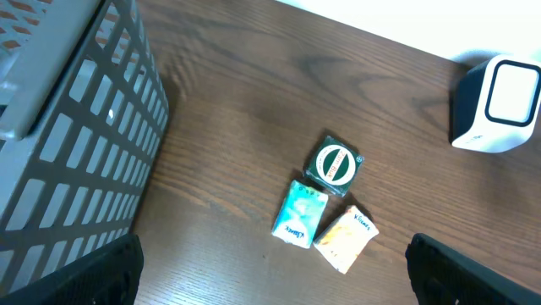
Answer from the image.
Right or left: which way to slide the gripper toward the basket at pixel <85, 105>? Left.
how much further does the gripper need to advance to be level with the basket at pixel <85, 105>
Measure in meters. Approximately 0.09 meters.
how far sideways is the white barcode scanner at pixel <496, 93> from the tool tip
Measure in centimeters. 31 centimeters to the right.
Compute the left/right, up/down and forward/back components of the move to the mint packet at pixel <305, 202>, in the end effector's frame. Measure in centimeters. 4 centimeters to the right, 14 centimeters down and 22 centimeters forward.
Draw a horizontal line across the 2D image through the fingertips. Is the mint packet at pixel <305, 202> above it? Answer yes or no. Yes.
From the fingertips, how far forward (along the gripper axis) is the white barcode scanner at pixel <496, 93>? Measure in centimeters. Approximately 30 centimeters.
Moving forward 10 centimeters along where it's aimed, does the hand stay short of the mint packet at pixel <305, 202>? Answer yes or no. Yes.
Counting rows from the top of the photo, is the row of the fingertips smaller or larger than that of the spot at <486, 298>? Smaller.
